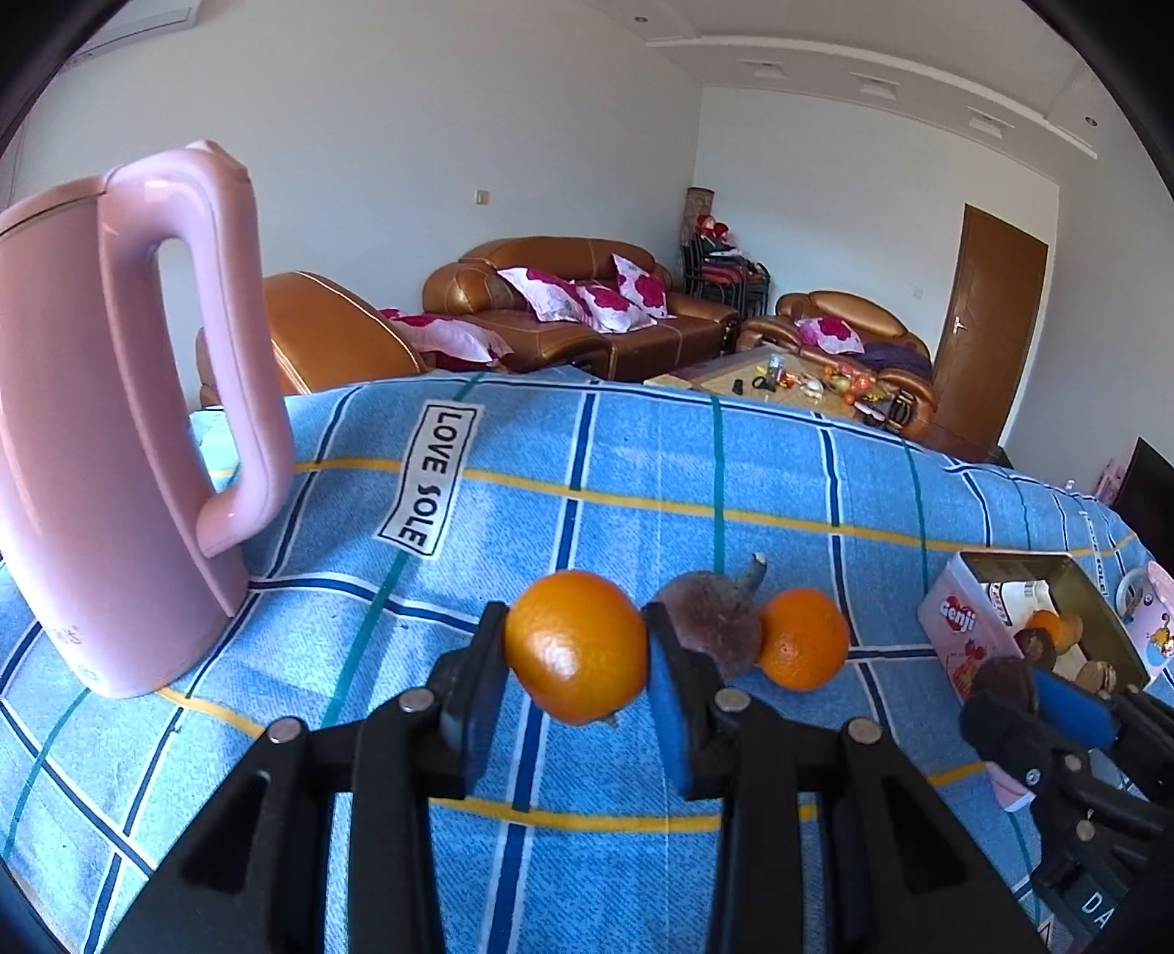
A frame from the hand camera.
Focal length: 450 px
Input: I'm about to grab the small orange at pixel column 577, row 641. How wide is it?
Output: 3.2 centimetres
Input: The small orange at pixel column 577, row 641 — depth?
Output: 9.5 centimetres
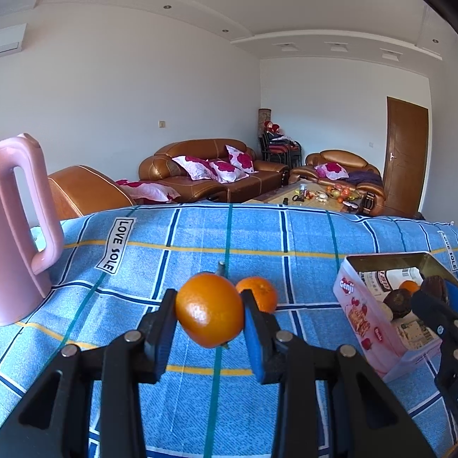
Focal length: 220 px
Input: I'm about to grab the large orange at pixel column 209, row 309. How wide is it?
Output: 3.2 centimetres
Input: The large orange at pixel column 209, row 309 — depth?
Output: 9.5 centimetres
